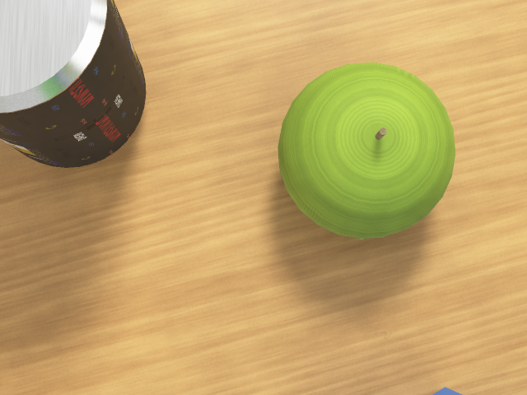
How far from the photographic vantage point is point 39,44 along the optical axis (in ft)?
0.85

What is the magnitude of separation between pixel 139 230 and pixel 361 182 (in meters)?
0.11

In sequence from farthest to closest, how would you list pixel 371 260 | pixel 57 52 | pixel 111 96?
pixel 371 260
pixel 111 96
pixel 57 52

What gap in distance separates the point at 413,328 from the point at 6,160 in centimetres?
18.9

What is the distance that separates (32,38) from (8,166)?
0.13 m

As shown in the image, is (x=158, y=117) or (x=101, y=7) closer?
(x=101, y=7)

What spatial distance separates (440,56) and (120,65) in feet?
0.51

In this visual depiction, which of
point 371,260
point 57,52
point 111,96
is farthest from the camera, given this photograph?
point 371,260

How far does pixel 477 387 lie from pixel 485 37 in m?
0.15

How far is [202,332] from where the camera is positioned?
0.37 m

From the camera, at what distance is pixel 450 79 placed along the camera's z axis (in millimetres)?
388

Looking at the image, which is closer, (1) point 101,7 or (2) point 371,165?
(1) point 101,7

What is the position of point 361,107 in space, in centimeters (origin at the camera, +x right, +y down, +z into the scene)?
(3.6, -3.3, 32.0)

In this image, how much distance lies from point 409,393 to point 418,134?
11.8cm

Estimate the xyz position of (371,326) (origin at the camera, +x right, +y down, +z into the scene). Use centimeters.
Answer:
(4.6, 5.5, 37.5)

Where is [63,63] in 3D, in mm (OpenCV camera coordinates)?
(-59, -40, 259)

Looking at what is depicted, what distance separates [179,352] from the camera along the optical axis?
37.1 cm

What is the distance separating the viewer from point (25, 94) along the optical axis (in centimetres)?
25.9

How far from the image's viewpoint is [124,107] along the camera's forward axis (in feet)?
1.10

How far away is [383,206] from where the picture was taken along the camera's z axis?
324 millimetres

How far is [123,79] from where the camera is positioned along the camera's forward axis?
31.5 centimetres

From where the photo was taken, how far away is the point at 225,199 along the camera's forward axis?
1.243ft
